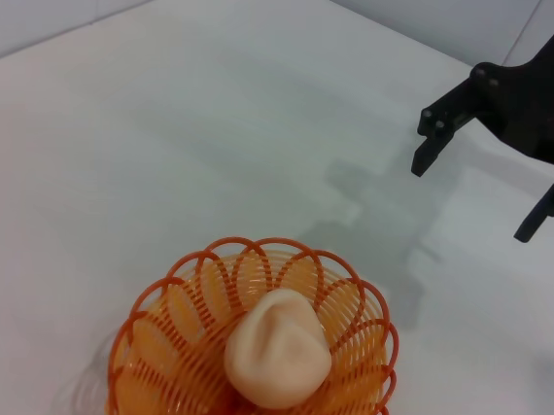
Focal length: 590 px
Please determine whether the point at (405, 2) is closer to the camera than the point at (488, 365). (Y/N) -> N
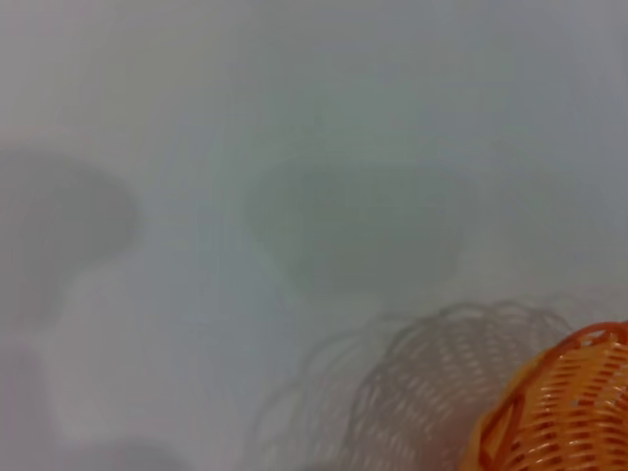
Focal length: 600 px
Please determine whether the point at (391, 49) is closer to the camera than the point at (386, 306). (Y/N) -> N
